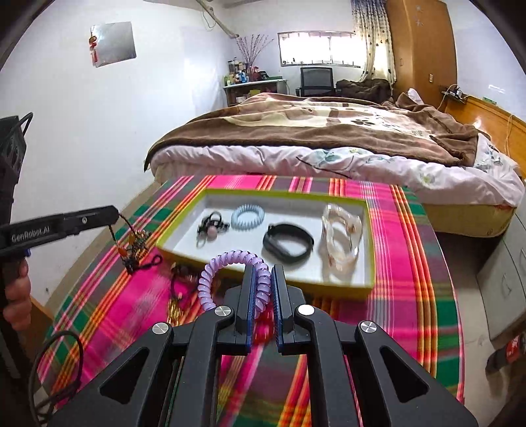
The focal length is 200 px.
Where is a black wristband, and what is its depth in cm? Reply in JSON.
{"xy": [271, 243], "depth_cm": 25.2}
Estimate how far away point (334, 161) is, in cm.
59.2
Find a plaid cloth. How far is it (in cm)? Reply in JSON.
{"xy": [110, 307], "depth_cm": 21.2}
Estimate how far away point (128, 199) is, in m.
1.303
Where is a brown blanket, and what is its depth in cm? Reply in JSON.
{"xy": [408, 129], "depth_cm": 86.1}
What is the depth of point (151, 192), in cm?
150.9
